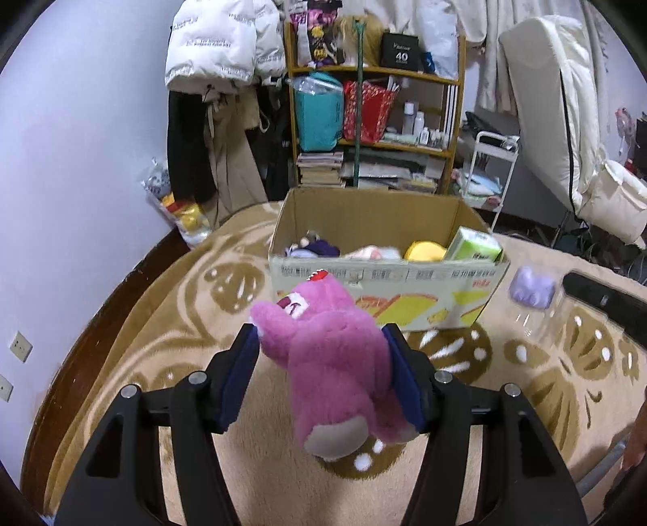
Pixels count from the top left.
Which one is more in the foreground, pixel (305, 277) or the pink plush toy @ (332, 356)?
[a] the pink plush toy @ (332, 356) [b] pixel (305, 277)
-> [a] the pink plush toy @ (332, 356)
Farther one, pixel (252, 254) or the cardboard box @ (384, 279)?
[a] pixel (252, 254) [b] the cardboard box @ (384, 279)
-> [a] pixel (252, 254)
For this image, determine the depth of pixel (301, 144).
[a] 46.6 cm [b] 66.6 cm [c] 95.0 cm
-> [c] 95.0 cm
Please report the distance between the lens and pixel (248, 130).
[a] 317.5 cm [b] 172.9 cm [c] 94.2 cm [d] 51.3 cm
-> [c] 94.2 cm
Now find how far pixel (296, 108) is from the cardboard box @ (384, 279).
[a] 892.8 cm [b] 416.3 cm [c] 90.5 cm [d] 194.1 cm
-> [c] 90.5 cm
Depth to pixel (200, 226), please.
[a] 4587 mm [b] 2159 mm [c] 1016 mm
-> [c] 1016 mm
